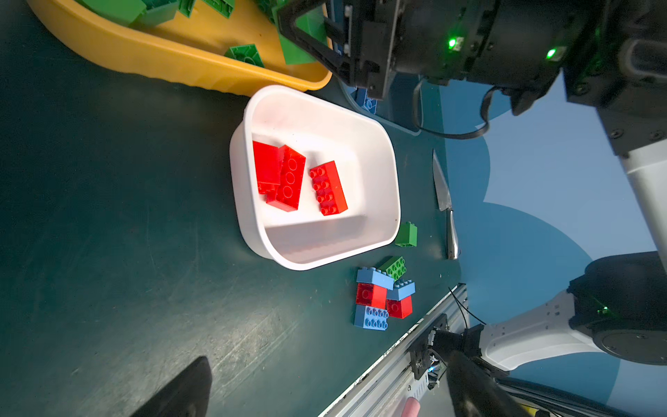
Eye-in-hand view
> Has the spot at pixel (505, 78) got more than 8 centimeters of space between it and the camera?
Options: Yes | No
Yes
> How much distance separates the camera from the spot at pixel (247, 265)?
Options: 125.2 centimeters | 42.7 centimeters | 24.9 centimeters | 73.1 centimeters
24.9 centimeters
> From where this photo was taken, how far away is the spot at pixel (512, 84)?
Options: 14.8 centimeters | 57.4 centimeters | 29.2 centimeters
14.8 centimeters
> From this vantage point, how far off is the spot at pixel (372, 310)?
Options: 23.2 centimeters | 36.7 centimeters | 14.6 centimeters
36.7 centimeters
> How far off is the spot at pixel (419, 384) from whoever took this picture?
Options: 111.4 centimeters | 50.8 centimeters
50.8 centimeters
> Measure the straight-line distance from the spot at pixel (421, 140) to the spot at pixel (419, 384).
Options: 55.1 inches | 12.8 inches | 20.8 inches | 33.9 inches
20.8 inches
